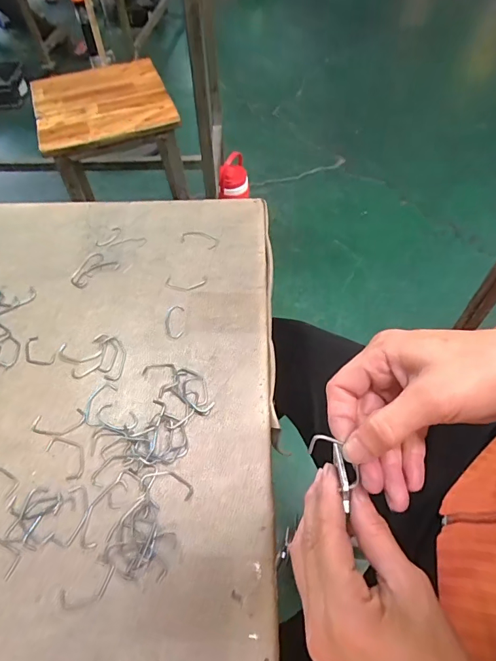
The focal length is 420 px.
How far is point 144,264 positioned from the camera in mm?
435

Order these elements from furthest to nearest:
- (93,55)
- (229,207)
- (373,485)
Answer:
1. (93,55)
2. (229,207)
3. (373,485)

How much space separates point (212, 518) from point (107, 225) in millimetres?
331

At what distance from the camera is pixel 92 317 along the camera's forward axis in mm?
397

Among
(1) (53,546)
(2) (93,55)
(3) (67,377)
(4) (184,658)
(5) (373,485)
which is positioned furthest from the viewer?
(2) (93,55)

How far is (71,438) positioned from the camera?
0.334 meters

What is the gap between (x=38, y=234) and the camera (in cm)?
46.3

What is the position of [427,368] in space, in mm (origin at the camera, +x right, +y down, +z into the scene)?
(92, 20, 214)

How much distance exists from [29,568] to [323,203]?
155.8cm

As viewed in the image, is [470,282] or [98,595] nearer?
[98,595]

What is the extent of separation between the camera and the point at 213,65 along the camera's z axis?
3.972ft

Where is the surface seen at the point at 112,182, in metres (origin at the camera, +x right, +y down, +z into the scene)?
(-0.590, -0.647, 1.825)

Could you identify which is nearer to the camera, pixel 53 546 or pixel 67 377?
pixel 53 546

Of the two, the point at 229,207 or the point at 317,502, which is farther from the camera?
the point at 229,207

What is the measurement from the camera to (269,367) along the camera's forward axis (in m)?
0.368

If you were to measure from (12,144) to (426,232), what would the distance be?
1.850 metres

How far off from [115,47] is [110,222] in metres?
2.215

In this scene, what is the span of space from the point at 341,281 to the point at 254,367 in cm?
113.3

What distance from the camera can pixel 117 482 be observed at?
0.314 metres

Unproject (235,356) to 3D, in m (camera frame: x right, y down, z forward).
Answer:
(-0.011, 0.023, 0.373)

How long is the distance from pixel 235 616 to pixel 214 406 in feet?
0.474

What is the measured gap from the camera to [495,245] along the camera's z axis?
161.4cm

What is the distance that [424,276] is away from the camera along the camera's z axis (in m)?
1.524
